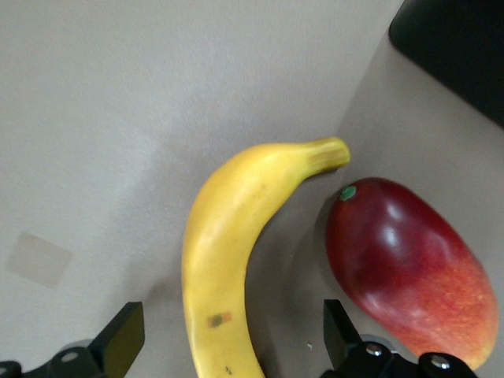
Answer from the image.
**For the mango to be deleted by the crop, which half of the frame should be trimmed off, left or right?**
Right

**In 'from the camera, the mango is on the ___ of the banana', which option is incorrect, right or left?**
Left

